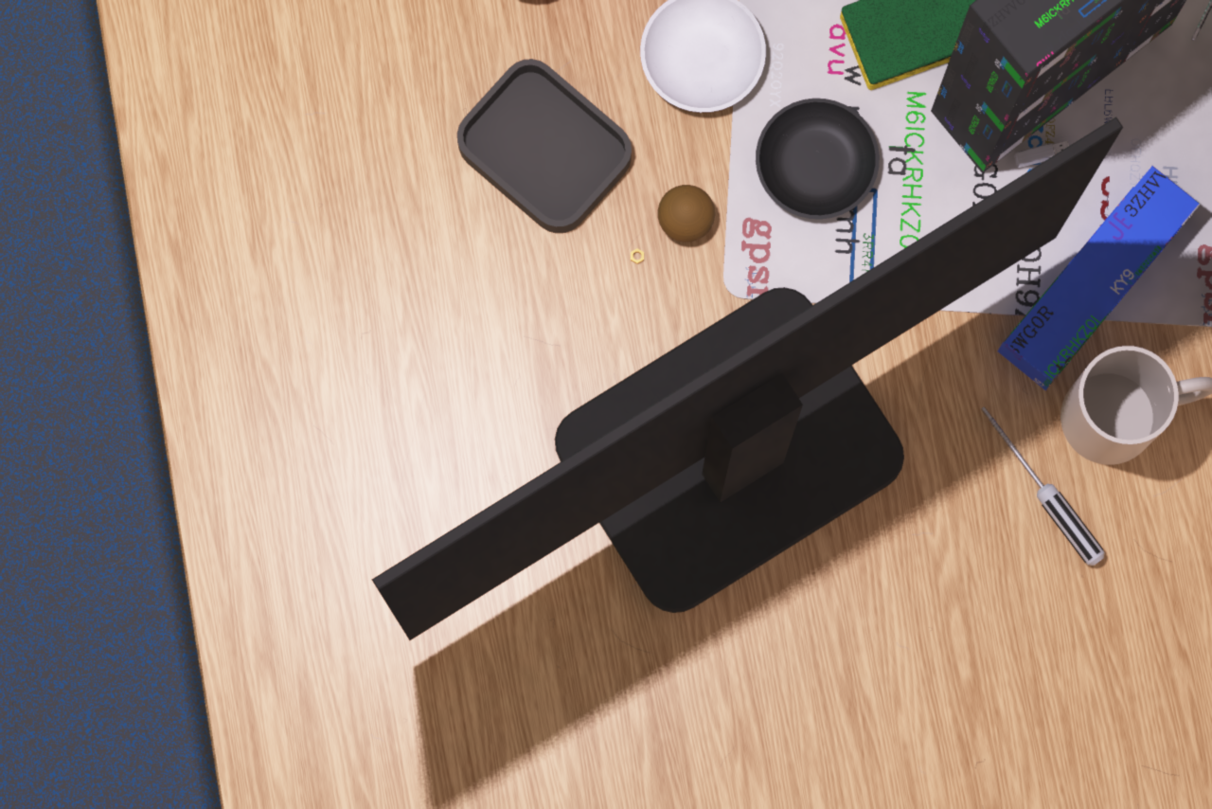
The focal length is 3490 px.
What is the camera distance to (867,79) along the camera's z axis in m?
2.603

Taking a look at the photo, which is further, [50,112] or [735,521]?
[50,112]

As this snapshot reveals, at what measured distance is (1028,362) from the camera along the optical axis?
254.8 centimetres

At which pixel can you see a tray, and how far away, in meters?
(544, 146), 2.615 meters

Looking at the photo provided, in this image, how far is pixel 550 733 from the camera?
254.8cm

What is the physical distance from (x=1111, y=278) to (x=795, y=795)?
1.451 feet

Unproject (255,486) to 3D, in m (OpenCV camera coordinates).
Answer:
(-0.259, 0.060, 2.578)

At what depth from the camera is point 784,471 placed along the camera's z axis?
8.418 ft

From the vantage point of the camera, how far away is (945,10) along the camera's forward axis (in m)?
2.606

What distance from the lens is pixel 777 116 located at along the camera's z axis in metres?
2.601

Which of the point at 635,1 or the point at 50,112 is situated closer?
the point at 635,1

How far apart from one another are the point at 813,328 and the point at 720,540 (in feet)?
1.267

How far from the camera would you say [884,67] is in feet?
8.528

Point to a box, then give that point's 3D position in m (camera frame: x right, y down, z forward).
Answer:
(1098, 278), at (0.361, -0.093, 2.558)

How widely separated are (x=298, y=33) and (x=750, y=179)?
358mm

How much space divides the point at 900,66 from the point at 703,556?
0.394 meters

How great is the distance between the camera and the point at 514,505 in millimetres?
2149

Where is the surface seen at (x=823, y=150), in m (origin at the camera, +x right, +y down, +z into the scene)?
(0.162, -0.190, 2.610)

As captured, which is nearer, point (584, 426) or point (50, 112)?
point (584, 426)
